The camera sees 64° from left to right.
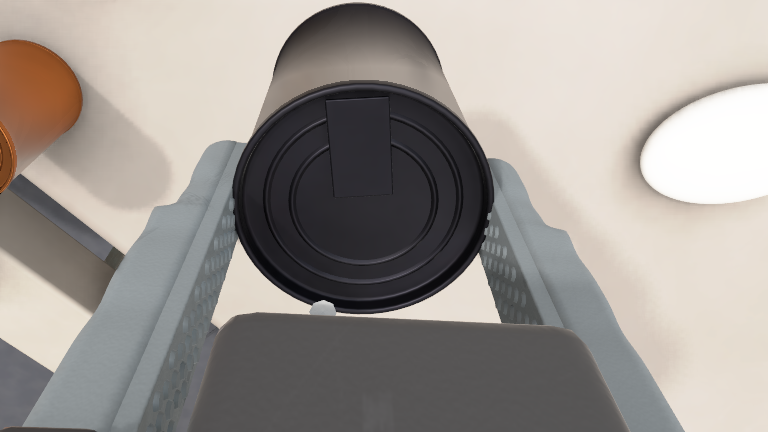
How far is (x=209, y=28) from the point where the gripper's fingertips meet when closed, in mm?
237

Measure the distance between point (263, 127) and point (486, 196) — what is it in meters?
0.05

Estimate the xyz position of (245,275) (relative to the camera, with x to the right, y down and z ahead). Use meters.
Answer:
(-0.102, 0.044, 0.448)

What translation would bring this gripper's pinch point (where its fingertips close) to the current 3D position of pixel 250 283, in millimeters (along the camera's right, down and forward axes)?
(-93, 61, 283)

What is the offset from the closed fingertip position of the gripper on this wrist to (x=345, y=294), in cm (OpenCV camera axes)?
(-0.4, 3.1, -0.9)

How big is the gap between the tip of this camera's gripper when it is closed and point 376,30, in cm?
4.3

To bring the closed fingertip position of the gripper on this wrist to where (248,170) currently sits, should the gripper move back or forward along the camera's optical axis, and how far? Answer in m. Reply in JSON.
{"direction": "back", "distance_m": 0.028}

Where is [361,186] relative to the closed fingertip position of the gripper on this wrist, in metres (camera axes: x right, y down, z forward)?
(0.001, 0.004, -0.027)

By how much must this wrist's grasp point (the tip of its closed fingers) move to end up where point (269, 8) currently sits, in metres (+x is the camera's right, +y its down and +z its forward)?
(-0.061, -0.111, 0.188)

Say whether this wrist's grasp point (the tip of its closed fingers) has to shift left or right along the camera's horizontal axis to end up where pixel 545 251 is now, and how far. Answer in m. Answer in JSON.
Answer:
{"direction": "right", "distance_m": 0.039}

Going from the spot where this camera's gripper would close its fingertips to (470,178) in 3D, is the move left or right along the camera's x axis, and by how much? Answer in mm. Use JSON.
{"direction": "right", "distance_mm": 27}

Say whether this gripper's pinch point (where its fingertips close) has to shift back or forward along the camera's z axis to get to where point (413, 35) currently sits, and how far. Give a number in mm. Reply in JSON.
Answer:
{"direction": "forward", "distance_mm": 23}

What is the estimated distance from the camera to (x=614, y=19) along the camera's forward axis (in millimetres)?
369

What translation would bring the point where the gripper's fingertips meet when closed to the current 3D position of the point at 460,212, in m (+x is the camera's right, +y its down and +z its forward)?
(0.025, 0.010, -0.020)

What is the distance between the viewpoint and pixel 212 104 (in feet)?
1.25

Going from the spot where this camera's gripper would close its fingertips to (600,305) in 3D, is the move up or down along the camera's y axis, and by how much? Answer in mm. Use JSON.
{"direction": "down", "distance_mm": 27}

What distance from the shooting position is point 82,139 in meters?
0.39

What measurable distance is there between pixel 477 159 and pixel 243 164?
0.174 ft

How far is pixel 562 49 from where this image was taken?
37.7cm

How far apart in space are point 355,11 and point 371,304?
9.6cm
